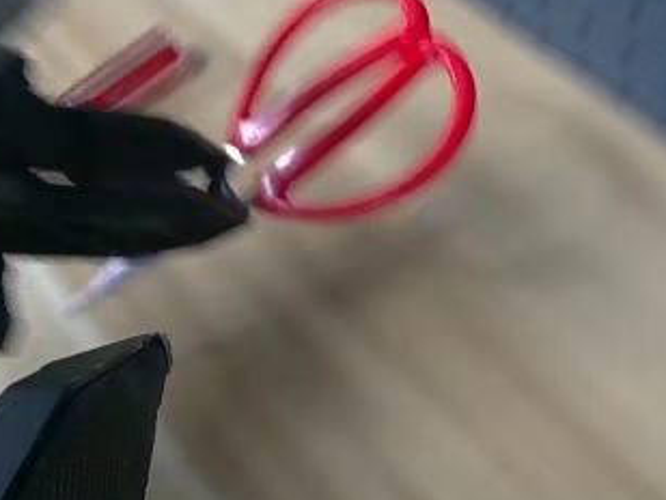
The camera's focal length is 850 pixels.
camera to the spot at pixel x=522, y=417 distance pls 0.31 m from the camera.
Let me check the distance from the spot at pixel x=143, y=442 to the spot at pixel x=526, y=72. It's about 0.33 m.
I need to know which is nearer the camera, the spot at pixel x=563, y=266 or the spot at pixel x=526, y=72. The spot at pixel x=563, y=266 is in front.
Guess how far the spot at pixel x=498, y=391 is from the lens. Roughly 0.31 m.
